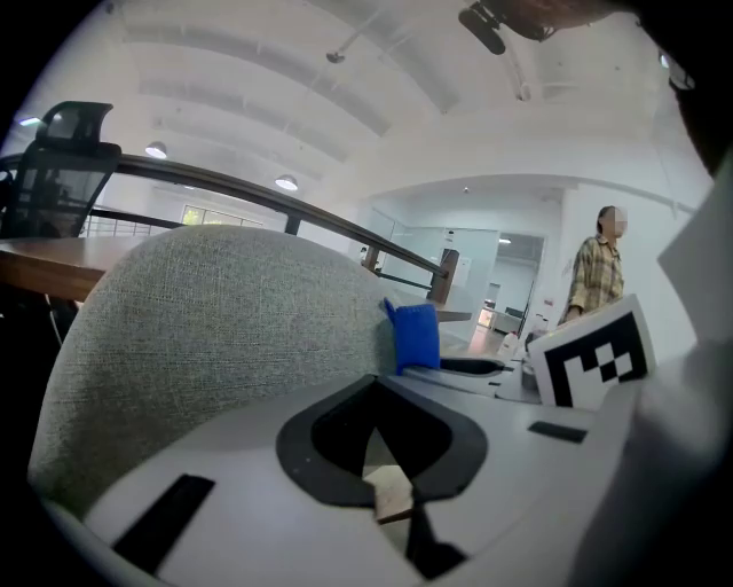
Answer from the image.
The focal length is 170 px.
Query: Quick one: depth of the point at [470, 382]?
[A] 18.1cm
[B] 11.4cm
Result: B
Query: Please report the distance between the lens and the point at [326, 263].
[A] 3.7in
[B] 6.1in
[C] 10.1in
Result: B
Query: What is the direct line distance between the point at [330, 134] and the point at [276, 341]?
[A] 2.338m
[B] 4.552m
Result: B
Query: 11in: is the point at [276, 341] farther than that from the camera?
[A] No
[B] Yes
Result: A
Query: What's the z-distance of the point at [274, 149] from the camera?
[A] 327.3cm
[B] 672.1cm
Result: A
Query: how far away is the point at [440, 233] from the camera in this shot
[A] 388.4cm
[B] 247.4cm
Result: A
